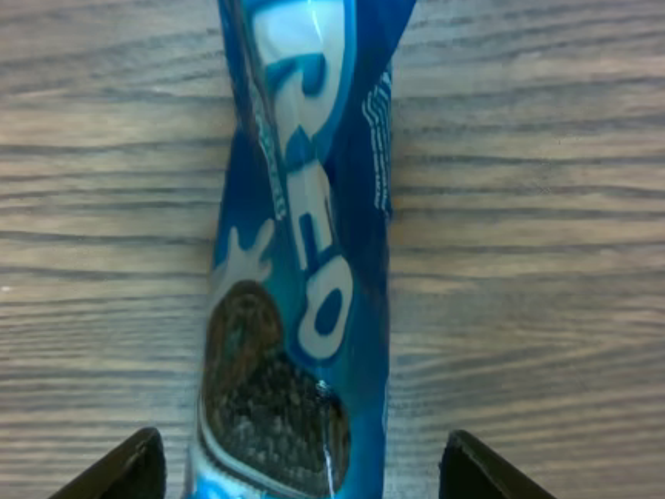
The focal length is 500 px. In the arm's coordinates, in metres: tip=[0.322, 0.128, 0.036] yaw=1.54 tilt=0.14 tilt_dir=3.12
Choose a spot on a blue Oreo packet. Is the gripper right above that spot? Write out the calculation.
Blue Oreo packet: pixel (285, 452)
Going straight down, the gripper lands at: (299, 456)
Gap right in the image ≈ -0.002 m
Gap up in the image ≈ 0.011 m
Image right, in the arm's axes = (cos(yaw), sin(yaw)) = (cos(1.54), sin(1.54)) = (0.031, 1.000)
Image up, in the arm's axes = (-sin(yaw), cos(yaw)) = (-1.000, 0.031)
Move = gap right × image right + gap up × image up = -0.002 × (0.031, 1.000) + 0.011 × (-1.000, 0.031) = (-0.011, -0.002) m
New position = tip + move = (0.322, 0.128) + (-0.011, -0.002) = (0.311, 0.126) m
Distance to move = √((-0.011)² + (-0.002)²) = 0.011 m
Lined up (within 0.02 m)? 0.011 < 0.02, so yes
